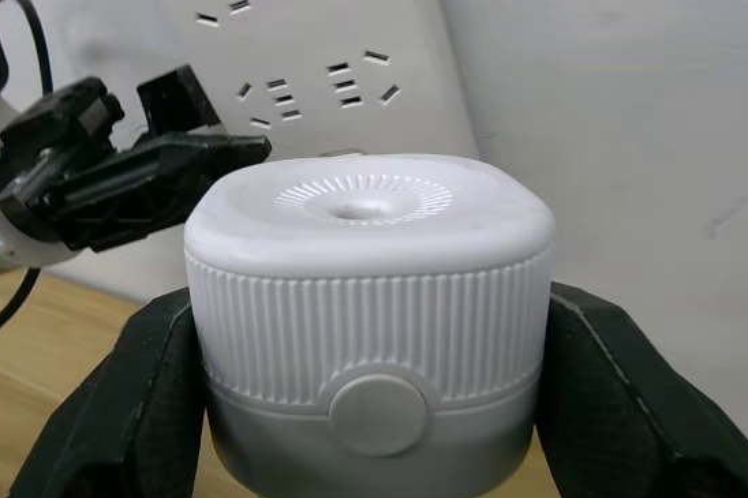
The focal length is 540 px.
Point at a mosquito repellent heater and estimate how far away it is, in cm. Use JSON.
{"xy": [369, 322], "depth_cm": 6.7}
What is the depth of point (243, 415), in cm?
7.6
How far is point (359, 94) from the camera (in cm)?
19.1
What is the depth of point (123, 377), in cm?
6.8
